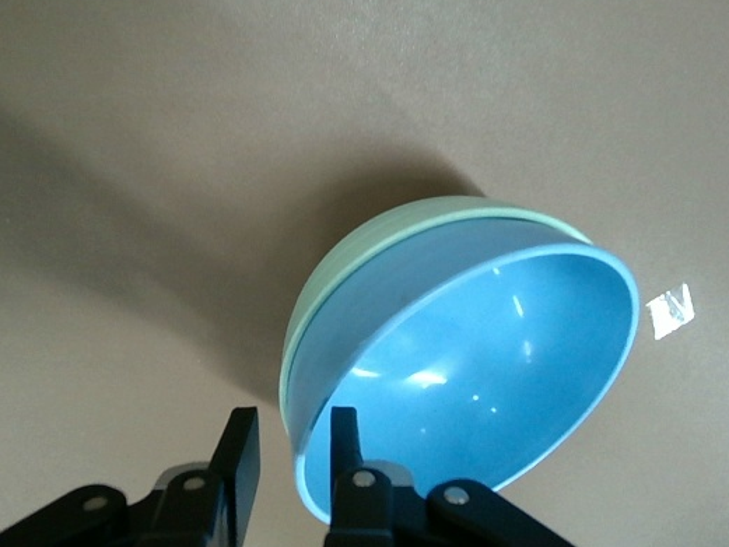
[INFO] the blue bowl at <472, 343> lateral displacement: Right: 0.08 metres.
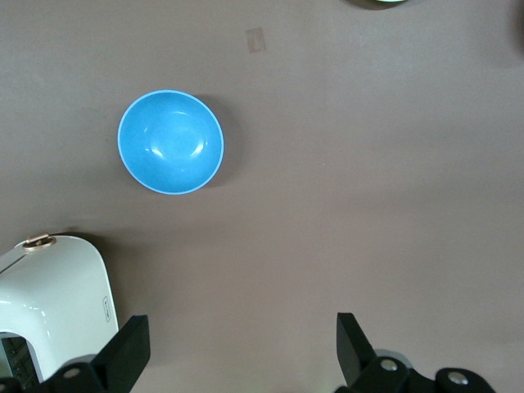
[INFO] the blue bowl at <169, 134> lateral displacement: Left: 0.12 metres.
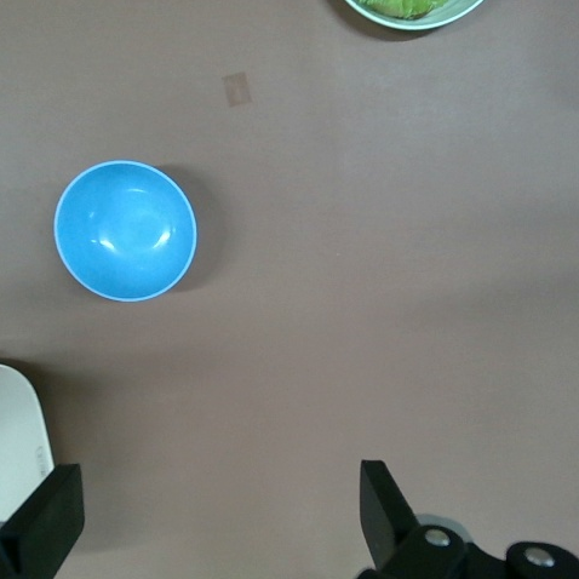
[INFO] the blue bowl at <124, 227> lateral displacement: Left: 0.13 metres.
